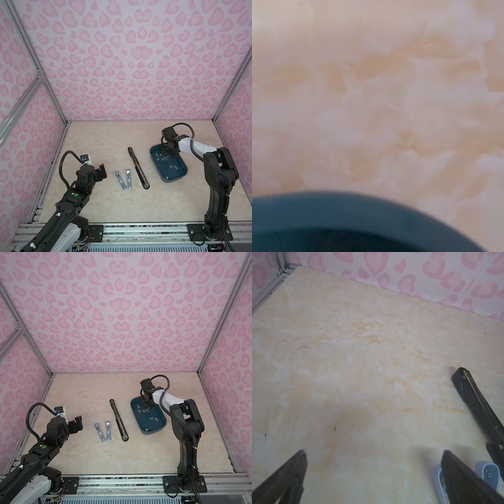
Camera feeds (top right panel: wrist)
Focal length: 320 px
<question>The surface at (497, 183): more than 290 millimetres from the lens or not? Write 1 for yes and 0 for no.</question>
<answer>0</answer>
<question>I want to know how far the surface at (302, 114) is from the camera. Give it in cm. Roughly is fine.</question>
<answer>Approximately 12 centimetres</answer>
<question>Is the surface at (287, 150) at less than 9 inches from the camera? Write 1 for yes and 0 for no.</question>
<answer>1</answer>
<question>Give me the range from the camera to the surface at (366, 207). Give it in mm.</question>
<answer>Approximately 57 millimetres</answer>
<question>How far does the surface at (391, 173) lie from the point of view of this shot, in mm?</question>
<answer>Approximately 127 millimetres</answer>
